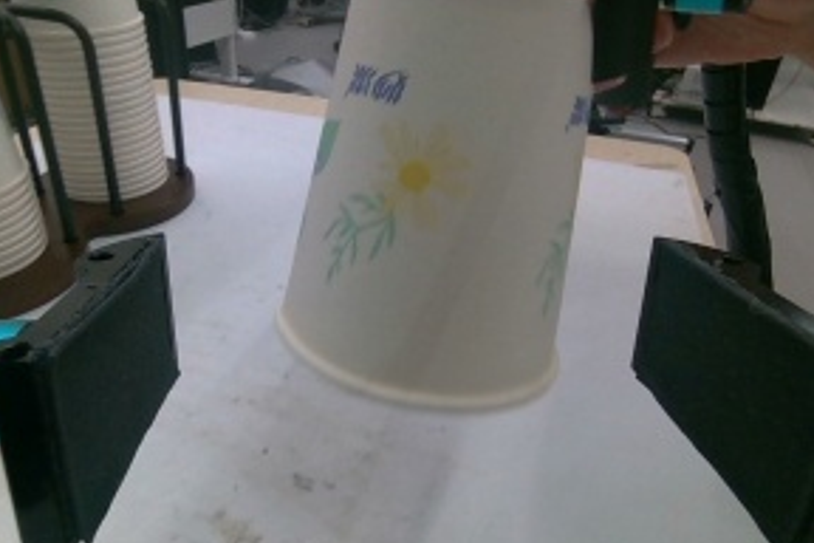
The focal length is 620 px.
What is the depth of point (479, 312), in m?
0.120
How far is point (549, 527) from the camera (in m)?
0.211
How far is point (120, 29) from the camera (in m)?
0.342
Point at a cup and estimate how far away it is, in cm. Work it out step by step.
Pixel: (419, 312)
Edges: (316, 174), (571, 207)
Apparent span = sqrt((571 - 316)^2 + (207 - 174)^2) = 257 px
Physical span ≈ 5.3 cm
Depth = focal length * physical span / apparent span = 620 * 5.3 / 257 = 12.8 cm
